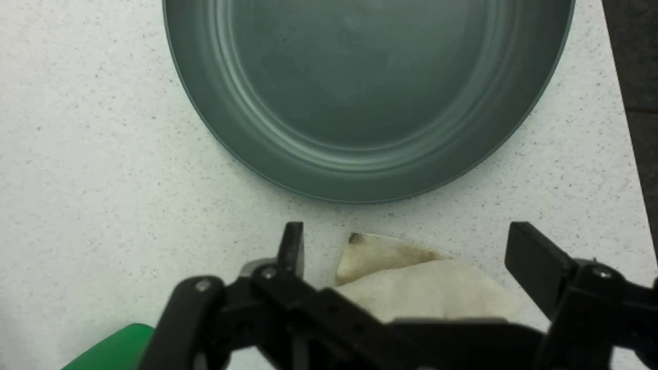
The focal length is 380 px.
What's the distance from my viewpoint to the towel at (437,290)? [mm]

286 millimetres.

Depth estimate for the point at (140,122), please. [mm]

314 millimetres.

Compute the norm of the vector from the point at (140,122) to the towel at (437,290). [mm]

275 millimetres.

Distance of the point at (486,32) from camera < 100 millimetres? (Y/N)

N.

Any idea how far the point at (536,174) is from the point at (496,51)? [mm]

95 millimetres.

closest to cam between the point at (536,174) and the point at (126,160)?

The point at (536,174).

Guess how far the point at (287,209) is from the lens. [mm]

315 millimetres.

